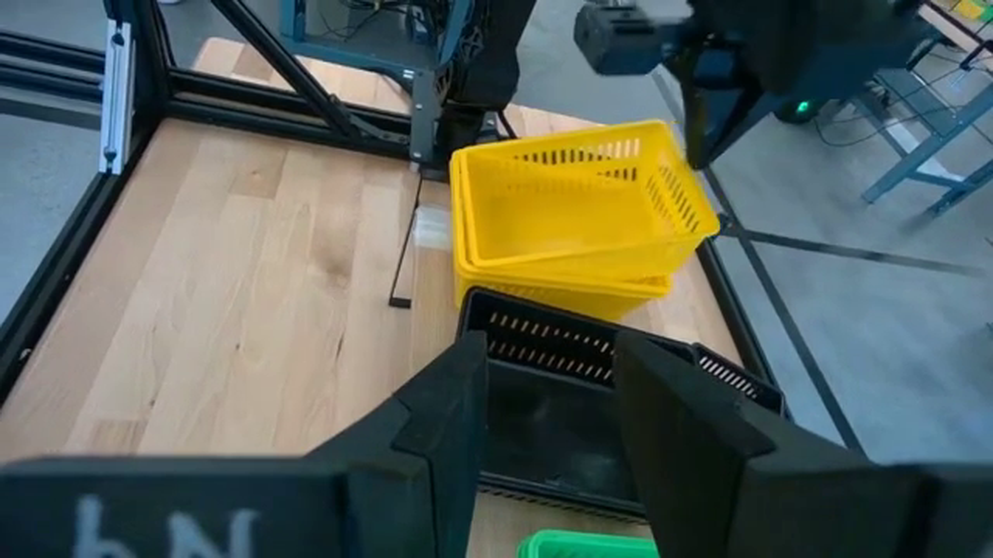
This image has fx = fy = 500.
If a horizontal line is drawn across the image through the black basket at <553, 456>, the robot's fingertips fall above it.
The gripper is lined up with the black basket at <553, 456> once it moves 1 in right and 6 in down.
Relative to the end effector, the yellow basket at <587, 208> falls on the right.
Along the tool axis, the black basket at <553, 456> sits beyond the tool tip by 6 in.
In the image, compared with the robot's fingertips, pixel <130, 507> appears lower.
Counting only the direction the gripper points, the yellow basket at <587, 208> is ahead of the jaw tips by 12 in.
